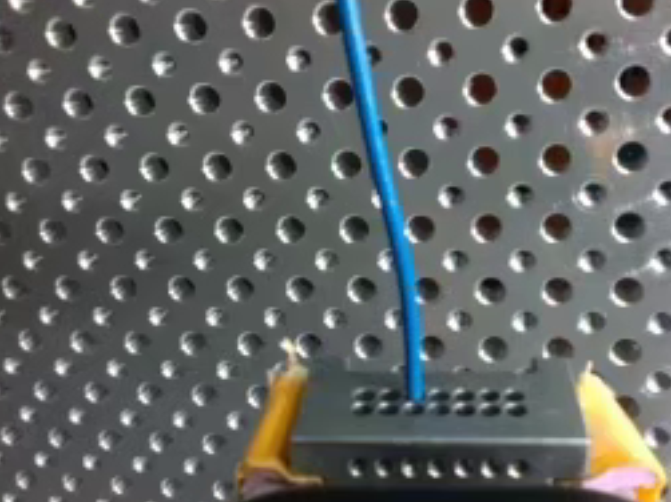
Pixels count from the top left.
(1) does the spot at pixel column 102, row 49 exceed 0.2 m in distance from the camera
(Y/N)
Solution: Y
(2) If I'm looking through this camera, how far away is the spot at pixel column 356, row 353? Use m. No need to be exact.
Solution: 0.26 m
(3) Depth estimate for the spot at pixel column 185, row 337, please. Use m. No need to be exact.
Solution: 0.28 m
